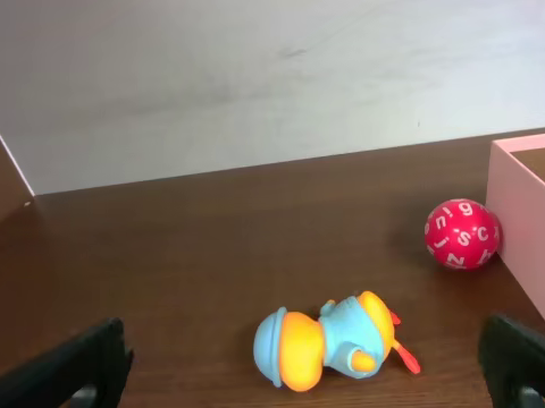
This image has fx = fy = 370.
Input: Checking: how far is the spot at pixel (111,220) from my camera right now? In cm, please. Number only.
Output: 57.8
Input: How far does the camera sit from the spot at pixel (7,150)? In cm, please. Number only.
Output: 70.9
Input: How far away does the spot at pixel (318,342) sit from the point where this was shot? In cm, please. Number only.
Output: 24.9
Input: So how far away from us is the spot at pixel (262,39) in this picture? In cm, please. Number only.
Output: 55.5
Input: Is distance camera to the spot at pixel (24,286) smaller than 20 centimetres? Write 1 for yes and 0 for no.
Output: 0
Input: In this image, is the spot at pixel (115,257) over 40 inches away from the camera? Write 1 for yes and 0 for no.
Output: 0
